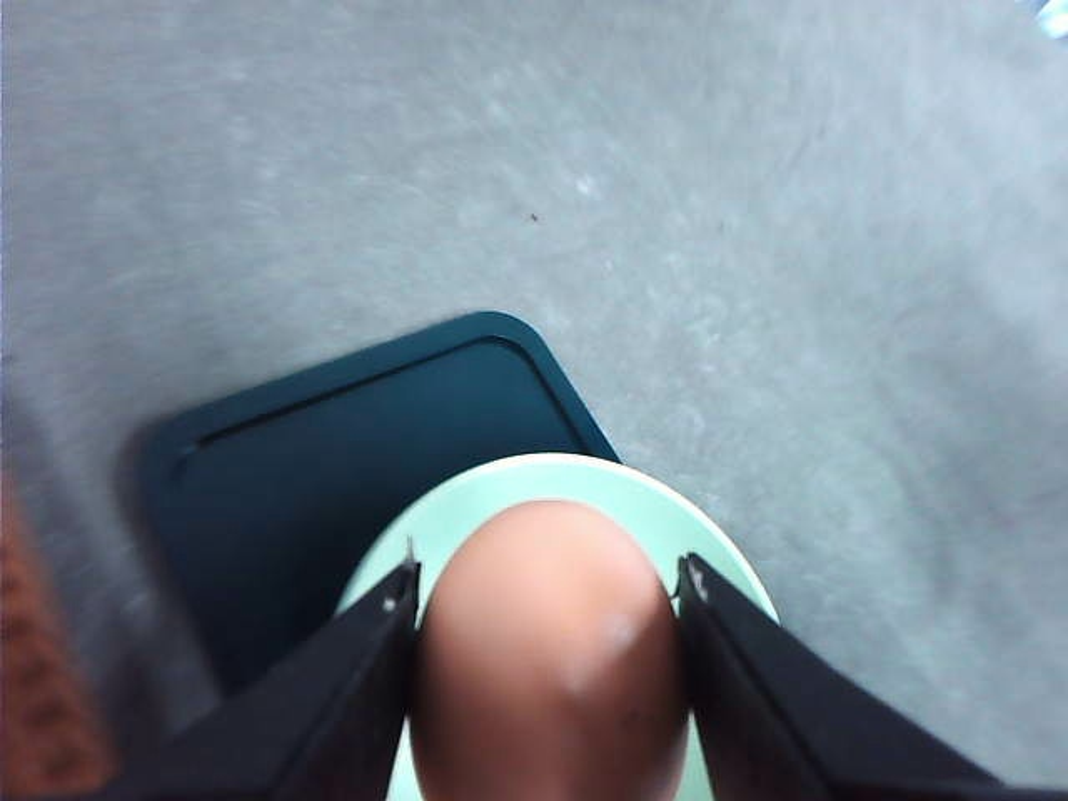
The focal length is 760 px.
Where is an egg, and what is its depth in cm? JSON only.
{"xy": [551, 688], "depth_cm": 9.6}
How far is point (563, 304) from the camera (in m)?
0.354
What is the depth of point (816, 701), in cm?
8.4
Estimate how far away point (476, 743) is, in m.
0.097
